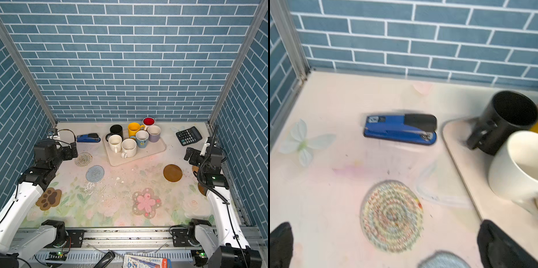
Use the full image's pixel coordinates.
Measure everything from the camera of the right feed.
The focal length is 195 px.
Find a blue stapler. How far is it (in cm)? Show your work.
Location: (401, 130)
Endpoints: (365, 122), (434, 130)
Span in the image = √((434 − 365)² + (130 − 122)²) = 69 px
Physical span ≈ 14.1 cm
Depth = focal length × physical span ÷ span in the image = 195 × 14.1 ÷ 69 = 39.8 cm
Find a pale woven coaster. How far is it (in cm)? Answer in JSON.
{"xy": [392, 217], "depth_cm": 33.3}
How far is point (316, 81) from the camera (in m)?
0.54
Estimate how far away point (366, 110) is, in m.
0.48
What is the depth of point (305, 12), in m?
0.45
